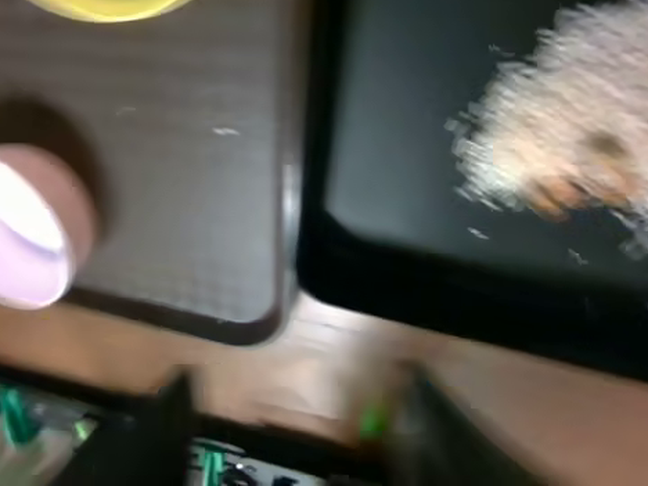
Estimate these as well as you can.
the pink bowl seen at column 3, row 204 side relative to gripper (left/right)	left
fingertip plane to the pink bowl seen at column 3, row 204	248 mm
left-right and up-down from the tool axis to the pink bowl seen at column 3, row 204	left by 221 mm, then down by 50 mm
